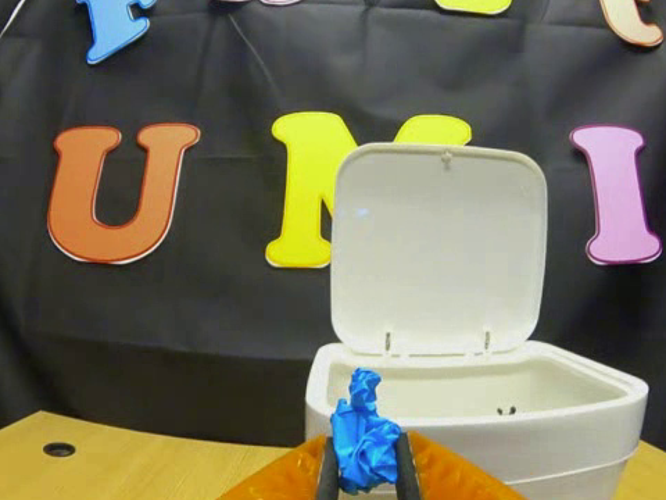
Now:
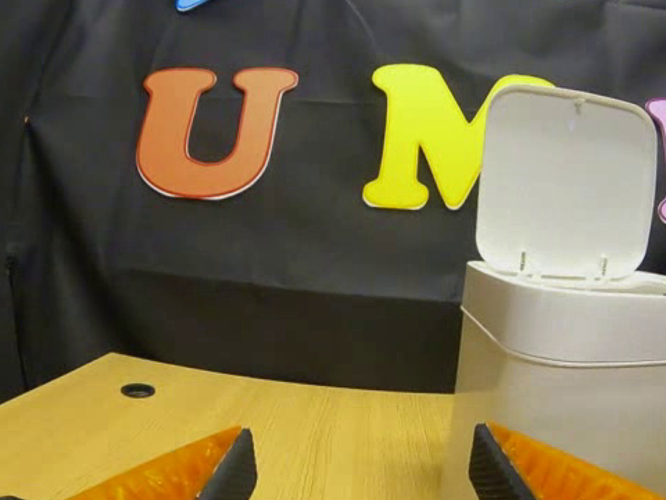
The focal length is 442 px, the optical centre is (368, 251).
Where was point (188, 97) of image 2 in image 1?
[94, 158]
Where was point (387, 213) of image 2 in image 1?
[292, 272]
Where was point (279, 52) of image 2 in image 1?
[183, 104]
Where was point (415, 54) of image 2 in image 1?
[318, 100]
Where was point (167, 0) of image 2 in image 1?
[78, 52]
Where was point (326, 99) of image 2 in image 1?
[228, 153]
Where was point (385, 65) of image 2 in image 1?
[285, 114]
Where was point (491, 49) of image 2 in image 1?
[399, 87]
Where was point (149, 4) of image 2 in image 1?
[62, 57]
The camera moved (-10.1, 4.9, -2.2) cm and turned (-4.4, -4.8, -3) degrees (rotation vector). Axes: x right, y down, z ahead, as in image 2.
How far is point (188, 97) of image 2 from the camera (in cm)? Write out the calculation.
Match in image 1: (94, 158)
Lens distortion: too large to triangulate
Depth ≈ 76.3 cm
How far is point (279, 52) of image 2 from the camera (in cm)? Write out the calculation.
Match in image 1: (183, 104)
Lens distortion: too large to triangulate
Depth ≈ 77.2 cm
